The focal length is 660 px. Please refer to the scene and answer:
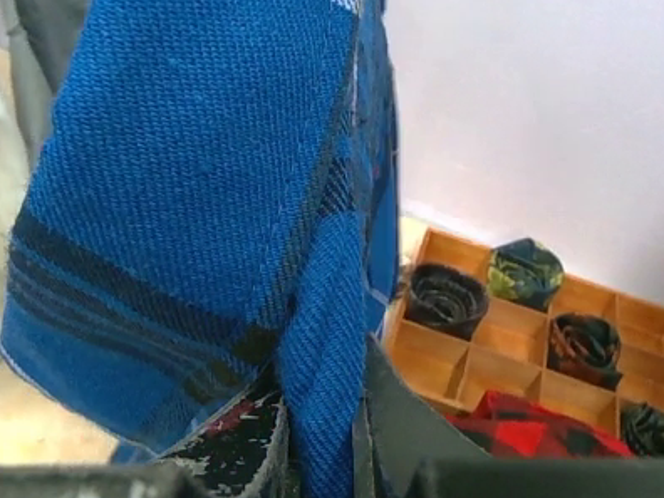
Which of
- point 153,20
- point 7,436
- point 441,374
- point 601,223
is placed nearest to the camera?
point 153,20

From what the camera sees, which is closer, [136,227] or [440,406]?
[136,227]

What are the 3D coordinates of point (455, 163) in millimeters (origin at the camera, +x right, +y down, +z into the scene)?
(172, -119, 911)

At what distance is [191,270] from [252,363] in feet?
0.058

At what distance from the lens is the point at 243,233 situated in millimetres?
97

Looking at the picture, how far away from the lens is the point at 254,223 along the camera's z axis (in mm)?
97

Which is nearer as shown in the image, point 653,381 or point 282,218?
point 282,218

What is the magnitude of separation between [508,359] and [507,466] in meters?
0.733

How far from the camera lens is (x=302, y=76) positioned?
0.095 meters

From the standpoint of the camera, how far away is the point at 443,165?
0.921 meters

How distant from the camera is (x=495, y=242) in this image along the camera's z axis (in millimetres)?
949

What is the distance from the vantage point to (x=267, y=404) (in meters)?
0.092

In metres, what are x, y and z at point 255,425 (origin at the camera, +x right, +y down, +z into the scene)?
(-0.010, 0.022, 0.084)

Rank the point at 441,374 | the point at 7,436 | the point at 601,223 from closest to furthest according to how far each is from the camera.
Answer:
1. the point at 7,436
2. the point at 441,374
3. the point at 601,223

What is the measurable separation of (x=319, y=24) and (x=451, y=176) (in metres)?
0.852

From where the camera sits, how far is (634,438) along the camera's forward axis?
0.668m

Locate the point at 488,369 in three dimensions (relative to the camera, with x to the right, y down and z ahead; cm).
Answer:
(17.9, 13.7, 74.5)

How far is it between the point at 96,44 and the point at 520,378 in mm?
721

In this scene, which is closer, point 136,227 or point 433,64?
point 136,227

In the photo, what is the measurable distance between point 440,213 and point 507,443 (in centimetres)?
44.8

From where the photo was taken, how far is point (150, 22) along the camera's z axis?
0.087m

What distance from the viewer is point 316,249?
100mm

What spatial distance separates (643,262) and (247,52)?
0.896 meters
